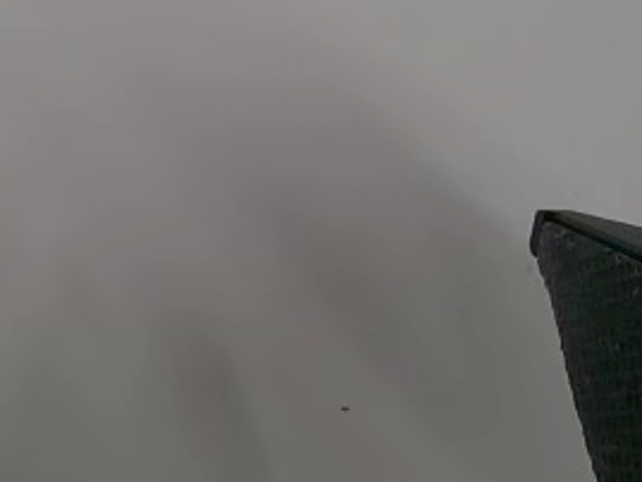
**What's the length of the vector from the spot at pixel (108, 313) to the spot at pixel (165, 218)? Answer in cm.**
About 1.8 cm.

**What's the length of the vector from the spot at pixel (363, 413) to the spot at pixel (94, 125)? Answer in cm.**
About 6.3 cm.

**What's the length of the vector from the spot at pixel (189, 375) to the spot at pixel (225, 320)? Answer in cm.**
About 1.0 cm.

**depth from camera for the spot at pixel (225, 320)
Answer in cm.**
Around 13.5 cm.

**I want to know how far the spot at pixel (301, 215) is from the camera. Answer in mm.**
About 144 mm.

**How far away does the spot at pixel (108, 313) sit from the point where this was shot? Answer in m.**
It's roughly 0.134 m from the lens.

